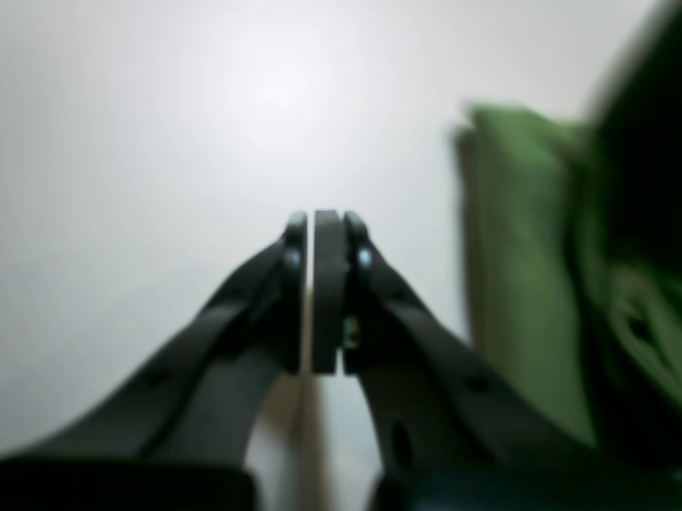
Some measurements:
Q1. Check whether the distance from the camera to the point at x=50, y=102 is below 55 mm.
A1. No

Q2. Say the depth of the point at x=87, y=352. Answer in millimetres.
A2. 130 mm

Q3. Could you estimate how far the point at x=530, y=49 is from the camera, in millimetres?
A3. 184 mm

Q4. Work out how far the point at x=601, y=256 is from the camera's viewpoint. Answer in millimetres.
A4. 180 mm

